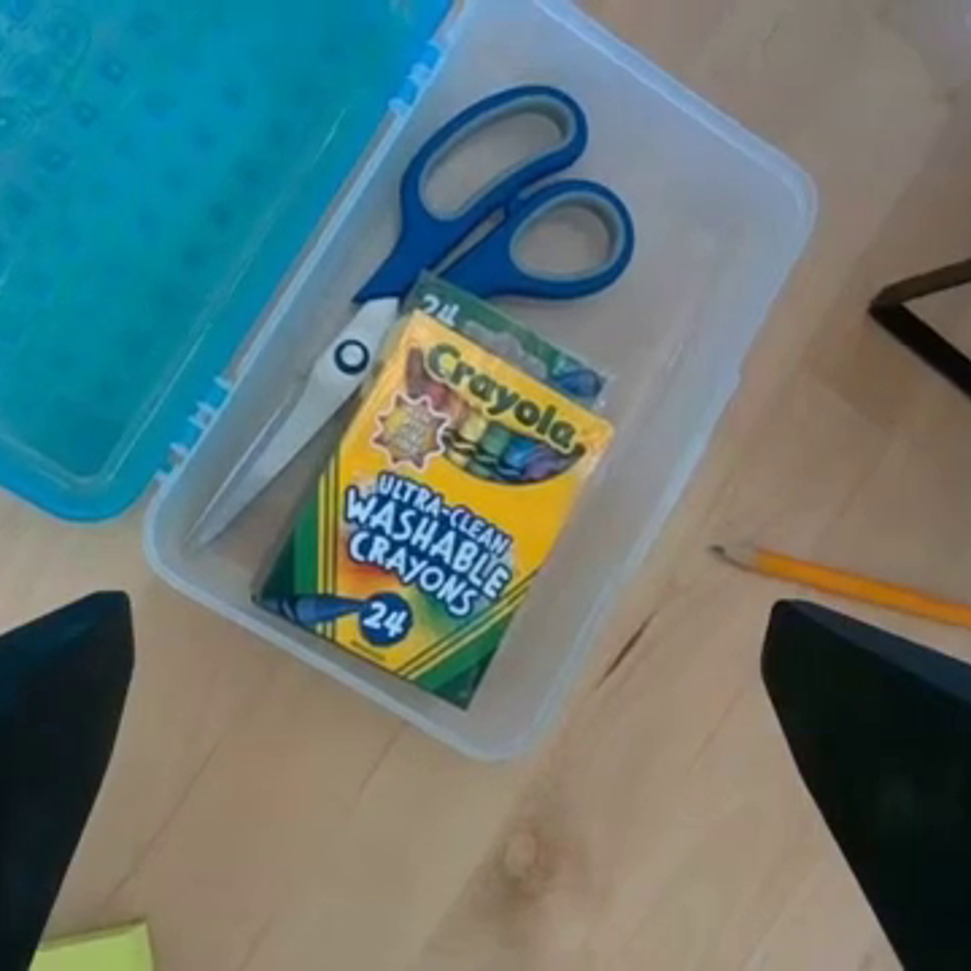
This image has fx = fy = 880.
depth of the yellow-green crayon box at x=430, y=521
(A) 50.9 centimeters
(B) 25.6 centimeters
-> B
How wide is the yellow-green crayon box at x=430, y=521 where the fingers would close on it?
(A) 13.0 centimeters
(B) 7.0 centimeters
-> B
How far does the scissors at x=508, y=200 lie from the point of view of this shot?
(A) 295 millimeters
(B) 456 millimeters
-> A
